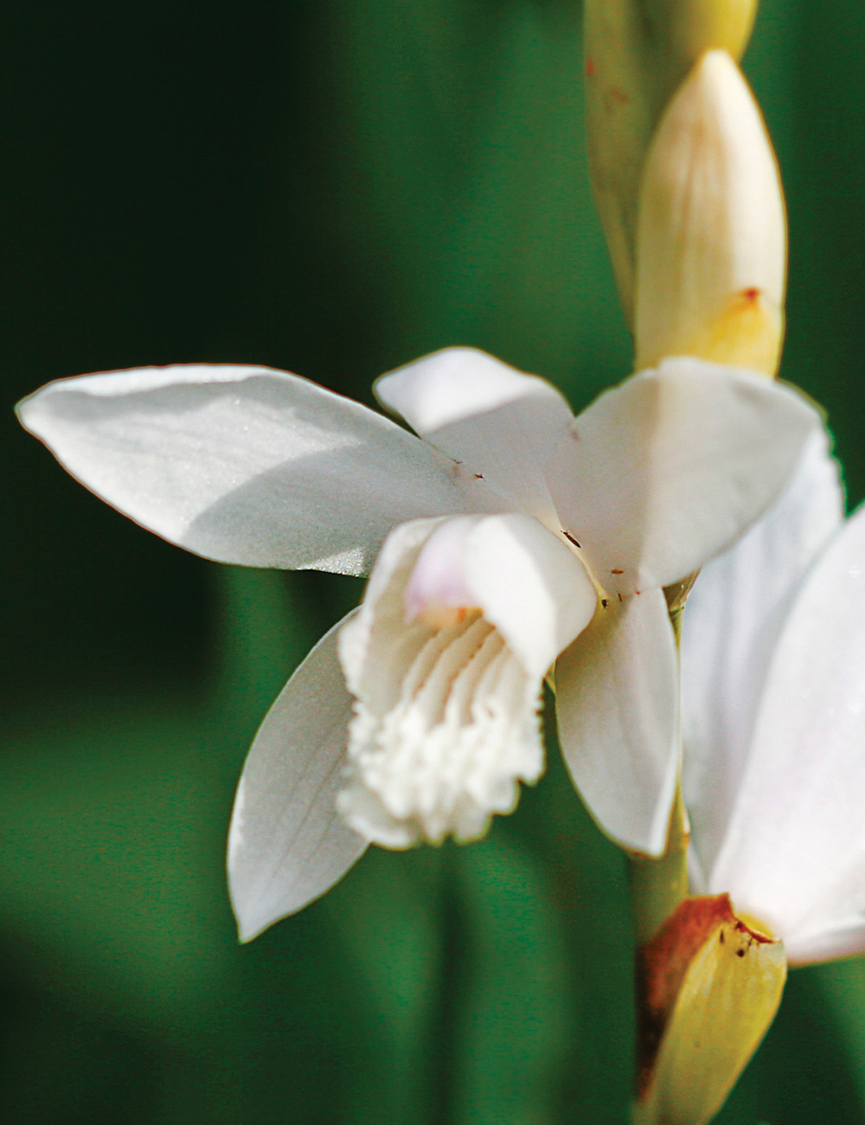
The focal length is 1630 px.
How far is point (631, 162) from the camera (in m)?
0.100
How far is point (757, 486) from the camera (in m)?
0.089
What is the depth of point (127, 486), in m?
0.104
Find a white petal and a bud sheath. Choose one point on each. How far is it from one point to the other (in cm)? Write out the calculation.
White petal: at (244, 462), depth: about 10.5 cm
Bud sheath: at (712, 228), depth: about 9.1 cm
Offset in the image plane: about 3.0 cm
Depth offset = 10.5 - 9.1 = 1.4 cm
Straight-line distance = sqrt(offset in the image plane^2 + depth offset^2) = sqrt(3.0^2 + 1.4^2) = 3.3 cm
